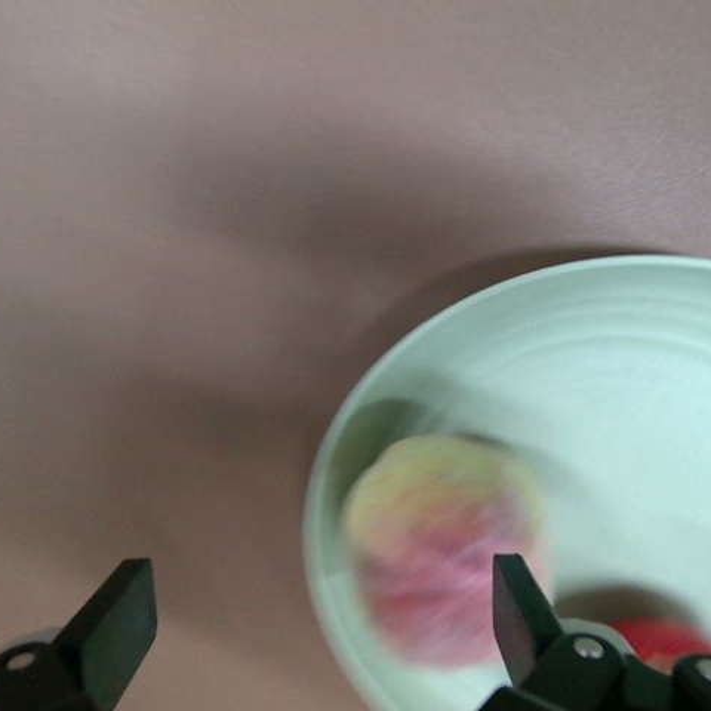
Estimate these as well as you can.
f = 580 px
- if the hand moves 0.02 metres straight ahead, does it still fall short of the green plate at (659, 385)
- yes
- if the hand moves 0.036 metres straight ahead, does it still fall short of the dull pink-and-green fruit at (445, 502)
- no
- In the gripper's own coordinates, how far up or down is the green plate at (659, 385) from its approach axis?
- 4.5 centimetres up
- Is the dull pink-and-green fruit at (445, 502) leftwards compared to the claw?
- no
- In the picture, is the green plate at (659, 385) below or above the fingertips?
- above
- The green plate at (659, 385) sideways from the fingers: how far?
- 11.7 centimetres to the right
